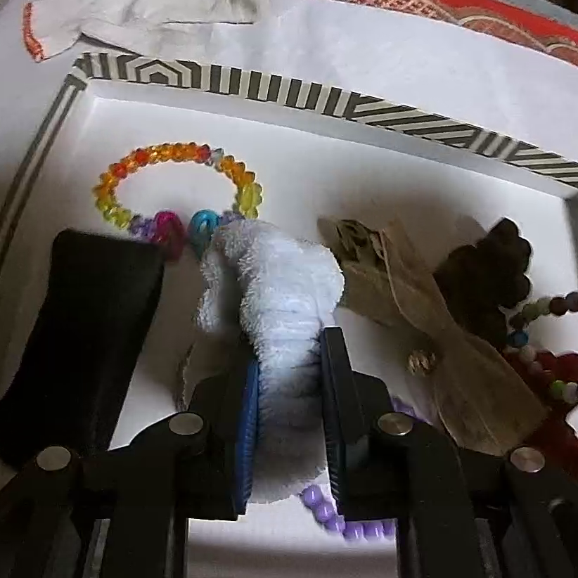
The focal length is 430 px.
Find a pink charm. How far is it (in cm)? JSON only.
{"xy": [169, 232], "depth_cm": 19.6}
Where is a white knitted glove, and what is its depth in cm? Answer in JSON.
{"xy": [150, 7], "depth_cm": 25.8}
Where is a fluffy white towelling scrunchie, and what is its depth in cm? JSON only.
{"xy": [271, 286], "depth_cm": 11.3}
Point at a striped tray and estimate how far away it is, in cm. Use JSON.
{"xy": [318, 108], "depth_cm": 22.0}
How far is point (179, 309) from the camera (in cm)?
18.4
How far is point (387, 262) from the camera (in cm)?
17.7
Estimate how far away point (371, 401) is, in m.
0.09
